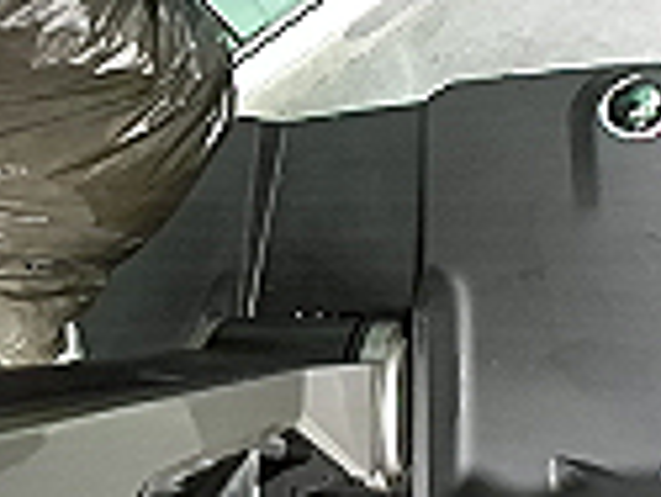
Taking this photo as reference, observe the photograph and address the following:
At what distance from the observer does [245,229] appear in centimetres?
52.0

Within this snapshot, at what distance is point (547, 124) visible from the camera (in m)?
0.410

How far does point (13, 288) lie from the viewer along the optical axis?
30.8 centimetres

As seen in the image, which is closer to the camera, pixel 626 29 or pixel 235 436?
pixel 235 436

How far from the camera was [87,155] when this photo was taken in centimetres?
28.0

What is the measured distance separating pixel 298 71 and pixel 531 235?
62.2cm

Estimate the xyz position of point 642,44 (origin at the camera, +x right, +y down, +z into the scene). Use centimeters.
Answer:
(42.3, -27.7, 64.1)

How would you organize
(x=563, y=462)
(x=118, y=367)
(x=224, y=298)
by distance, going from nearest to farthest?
(x=118, y=367), (x=563, y=462), (x=224, y=298)

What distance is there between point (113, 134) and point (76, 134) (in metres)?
0.020

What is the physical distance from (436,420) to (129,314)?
345 mm

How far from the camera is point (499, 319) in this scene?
1.262 ft

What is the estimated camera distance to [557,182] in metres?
0.397

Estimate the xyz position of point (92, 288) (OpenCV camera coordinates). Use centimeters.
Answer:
(-18.1, 3.0, 36.7)

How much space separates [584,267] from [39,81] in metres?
0.389

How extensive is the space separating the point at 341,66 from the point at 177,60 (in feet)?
1.942

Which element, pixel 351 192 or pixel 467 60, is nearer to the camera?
pixel 351 192

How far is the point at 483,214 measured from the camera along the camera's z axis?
410 millimetres

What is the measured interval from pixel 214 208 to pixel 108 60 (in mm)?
278

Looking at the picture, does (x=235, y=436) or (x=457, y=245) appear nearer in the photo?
(x=235, y=436)

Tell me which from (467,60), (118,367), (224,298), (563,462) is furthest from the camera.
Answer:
(467,60)

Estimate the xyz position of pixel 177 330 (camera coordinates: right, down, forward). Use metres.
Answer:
(-0.160, 0.086, 0.501)

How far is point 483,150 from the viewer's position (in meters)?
0.424

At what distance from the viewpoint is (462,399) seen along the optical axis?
373 millimetres
